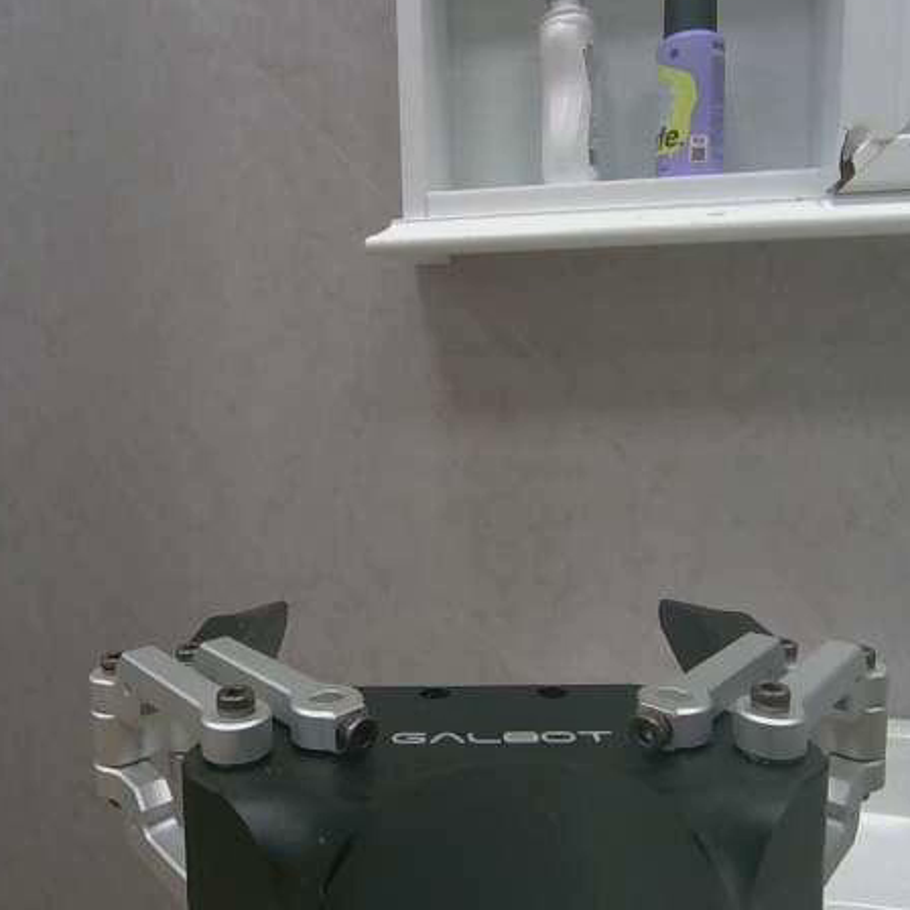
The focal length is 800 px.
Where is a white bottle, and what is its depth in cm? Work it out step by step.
Pixel: (567, 25)
Endpoints: (541, 76), (592, 75)
Size in pixels = sqrt((592 - 541)**2 + (76 - 75)**2) = 51 px
True size ~ 3.5 cm
Distance from the camera = focal length * true size / size in pixels = 800 * 3.5 / 51 = 54.9 cm
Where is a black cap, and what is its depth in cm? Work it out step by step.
Pixel: (689, 7)
Endpoints: (665, 11), (716, 11)
Size in pixels = 716 - 665 = 51 px
True size ~ 3.2 cm
Distance from the camera = focal length * true size / size in pixels = 800 * 3.2 / 51 = 50.2 cm
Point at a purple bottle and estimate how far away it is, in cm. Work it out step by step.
Pixel: (689, 55)
Endpoints: (658, 80), (723, 82)
Size in pixels = sqrt((723 - 658)**2 + (82 - 80)**2) = 65 px
True size ~ 4.1 cm
Distance from the camera = focal length * true size / size in pixels = 800 * 4.1 / 65 = 50.5 cm
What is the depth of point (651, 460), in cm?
62.5
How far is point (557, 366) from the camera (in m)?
0.632
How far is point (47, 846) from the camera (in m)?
0.828
